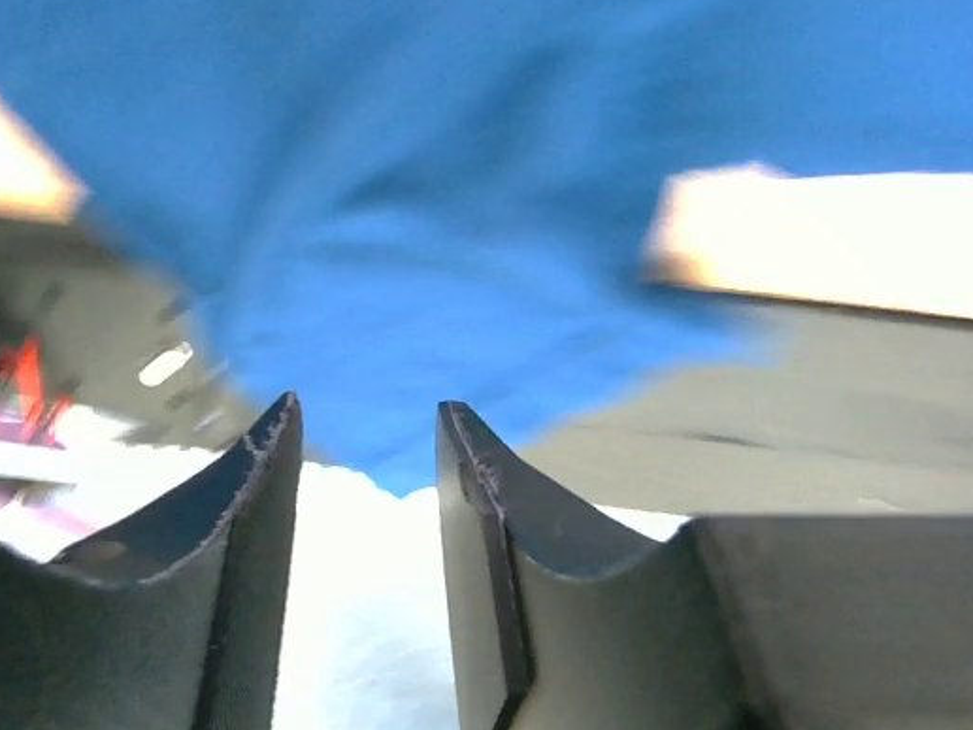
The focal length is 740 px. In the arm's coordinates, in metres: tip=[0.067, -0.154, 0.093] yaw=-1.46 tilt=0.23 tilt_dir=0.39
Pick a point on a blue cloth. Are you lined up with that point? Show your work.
Blue cloth: at (389, 104)
Spot straight below the gripper: (393, 203)
Error right in the image ≈ -0.001 m
Error up in the image ≈ 0.030 m
Image right, in the arm's axes = (cos(yaw), sin(yaw)) = (cos(-1.46), sin(-1.46)) = (0.111, -0.994)
Image up, in the arm's axes = (-sin(yaw), cos(yaw)) = (0.994, 0.111)
Move = error right × image right + error up × image up = -0.001 × (0.111, -0.994) + 0.030 × (0.994, 0.111) = (0.030, 0.004) m
New position = tip + move = (0.067, -0.154) + (0.030, 0.004) = (0.097, -0.150) m
Length of the move = √(0.030² + 0.004²) = 0.030 m
Lined up (within 0.02 m)? 0.030 ≥ 0.02, so no
